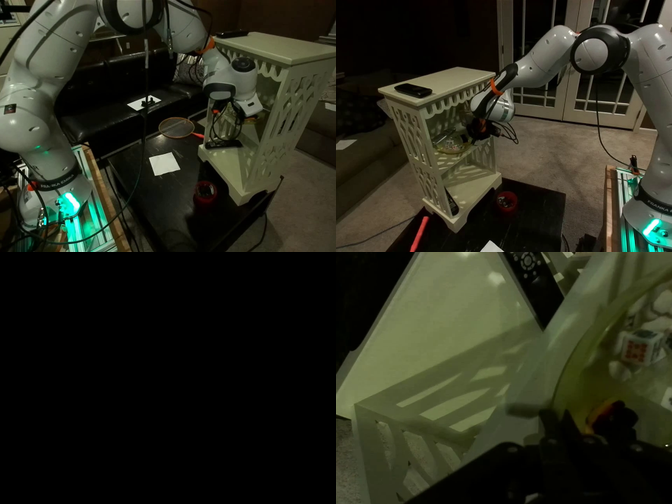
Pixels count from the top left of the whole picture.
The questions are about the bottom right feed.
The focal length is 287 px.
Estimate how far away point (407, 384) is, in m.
0.456
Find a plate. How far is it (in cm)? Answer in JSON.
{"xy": [584, 381], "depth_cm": 16.6}
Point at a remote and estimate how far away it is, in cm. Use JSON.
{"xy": [533, 283], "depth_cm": 45.6}
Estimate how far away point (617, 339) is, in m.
0.161
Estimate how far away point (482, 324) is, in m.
0.474
